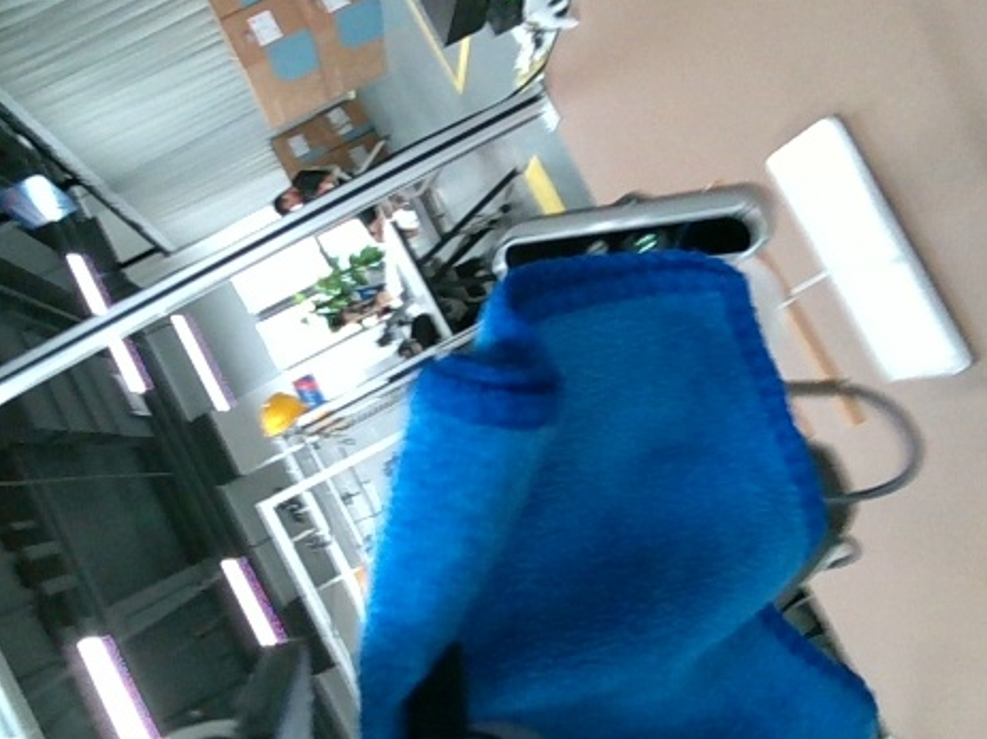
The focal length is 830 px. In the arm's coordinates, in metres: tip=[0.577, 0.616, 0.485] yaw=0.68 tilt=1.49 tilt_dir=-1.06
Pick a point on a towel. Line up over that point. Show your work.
Towel: at (623, 490)
Where the gripper would land: right of the image
Error right in the image ≈ -0.013 m
Error up in the image ≈ 0.020 m
Image right, in the arm's axes = (cos(yaw), sin(yaw)) = (cos(0.68), sin(0.68)) = (0.778, 0.629)
Image up, in the arm's axes = (-sin(yaw), cos(yaw)) = (-0.629, 0.778)
Move = error right × image right + error up × image up = -0.013 × (0.778, 0.629) + 0.020 × (-0.629, 0.778) = (-0.023, 0.007) m
New position = tip + move = (0.577, 0.616) + (-0.023, 0.007) = (0.554, 0.623) m
Distance to move = √((-0.023)² + 0.007²) = 0.024 m
Lined up to begin with (within 0.02 m)? 0.024 ≥ 0.02, so no
